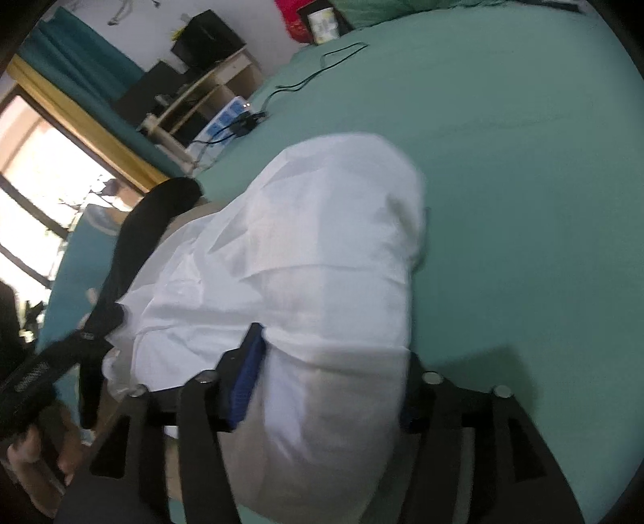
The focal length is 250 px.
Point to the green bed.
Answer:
(523,161)

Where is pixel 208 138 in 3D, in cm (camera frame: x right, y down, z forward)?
(-25.3, -29.0, 46.0)

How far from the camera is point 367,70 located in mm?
258

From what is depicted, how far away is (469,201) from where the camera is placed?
10.2 cm

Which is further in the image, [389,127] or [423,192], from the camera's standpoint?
[389,127]

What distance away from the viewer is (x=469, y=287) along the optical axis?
0.09m

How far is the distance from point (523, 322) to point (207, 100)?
187.9 centimetres

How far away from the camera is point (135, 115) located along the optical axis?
972mm

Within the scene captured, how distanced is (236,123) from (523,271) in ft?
1.73

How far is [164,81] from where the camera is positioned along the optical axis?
41.18 inches

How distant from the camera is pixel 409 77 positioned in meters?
0.19

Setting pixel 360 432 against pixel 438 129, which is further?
pixel 438 129

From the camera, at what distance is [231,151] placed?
382 mm

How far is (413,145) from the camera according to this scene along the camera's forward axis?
14.1 centimetres

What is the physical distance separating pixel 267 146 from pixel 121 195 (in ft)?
9.52

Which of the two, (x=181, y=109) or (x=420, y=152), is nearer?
(x=420, y=152)

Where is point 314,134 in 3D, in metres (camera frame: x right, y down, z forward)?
(-0.007, -0.135, 0.226)
